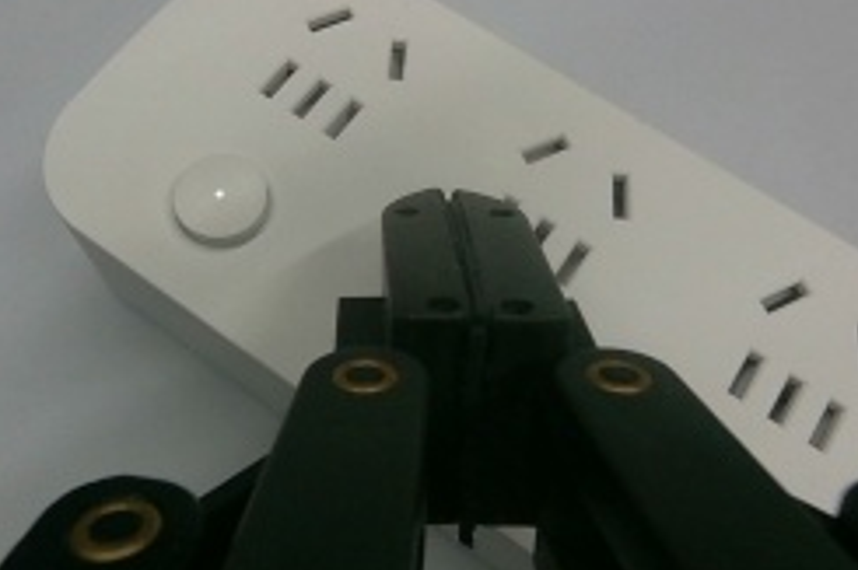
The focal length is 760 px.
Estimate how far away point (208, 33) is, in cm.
12.5
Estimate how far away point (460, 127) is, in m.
0.12
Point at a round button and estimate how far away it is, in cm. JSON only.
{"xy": [222, 201], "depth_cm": 11.3}
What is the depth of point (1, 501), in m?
0.13
